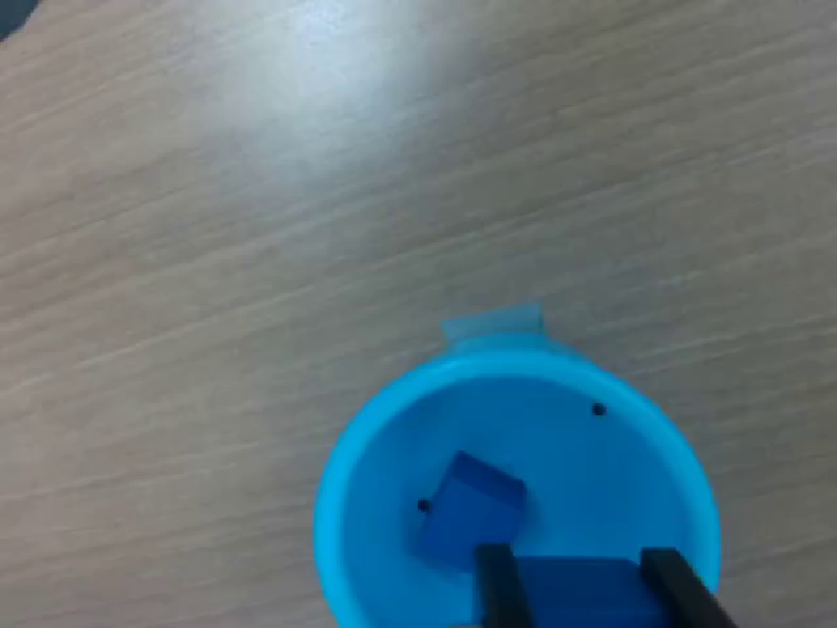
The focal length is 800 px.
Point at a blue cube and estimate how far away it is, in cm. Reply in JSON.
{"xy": [478, 504], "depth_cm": 24.1}
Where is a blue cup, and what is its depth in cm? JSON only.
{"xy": [617, 484], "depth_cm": 25.1}
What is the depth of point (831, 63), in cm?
24.2
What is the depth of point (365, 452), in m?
0.20
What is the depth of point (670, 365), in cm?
26.1
